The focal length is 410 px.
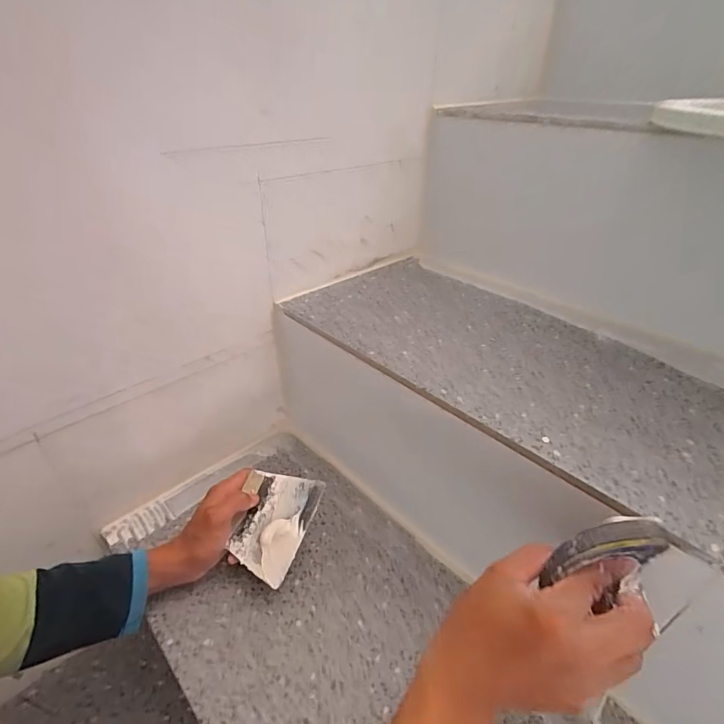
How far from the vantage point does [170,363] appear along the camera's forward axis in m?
0.470

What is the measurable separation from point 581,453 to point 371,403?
0.266 m

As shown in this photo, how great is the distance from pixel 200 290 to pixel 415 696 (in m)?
0.421

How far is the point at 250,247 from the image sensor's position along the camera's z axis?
489 mm

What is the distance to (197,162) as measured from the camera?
1.292 ft

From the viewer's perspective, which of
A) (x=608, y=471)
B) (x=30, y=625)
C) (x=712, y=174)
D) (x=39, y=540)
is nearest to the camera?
(x=608, y=471)

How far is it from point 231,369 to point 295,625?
11.83 inches

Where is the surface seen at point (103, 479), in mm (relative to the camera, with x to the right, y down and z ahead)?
(-290, 132, 465)

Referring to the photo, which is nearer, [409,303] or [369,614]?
[369,614]

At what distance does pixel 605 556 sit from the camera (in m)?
0.260

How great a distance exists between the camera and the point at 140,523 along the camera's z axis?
1.657ft

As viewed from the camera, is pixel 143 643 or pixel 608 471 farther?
pixel 143 643

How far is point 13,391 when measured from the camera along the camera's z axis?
1.261 ft

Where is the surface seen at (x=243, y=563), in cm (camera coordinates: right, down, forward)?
(-12.3, 21.0, 43.0)

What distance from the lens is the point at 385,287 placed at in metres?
0.564

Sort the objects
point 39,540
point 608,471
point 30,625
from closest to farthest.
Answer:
1. point 608,471
2. point 30,625
3. point 39,540

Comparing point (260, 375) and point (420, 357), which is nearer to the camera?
point (420, 357)

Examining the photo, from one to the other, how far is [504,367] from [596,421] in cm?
9.5

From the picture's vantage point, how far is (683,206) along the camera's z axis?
0.567 metres

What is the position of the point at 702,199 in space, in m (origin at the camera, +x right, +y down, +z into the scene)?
(0.458, -0.218, 0.557)

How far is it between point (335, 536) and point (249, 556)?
0.106 metres

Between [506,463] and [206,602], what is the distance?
0.348 metres

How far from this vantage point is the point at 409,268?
0.620m
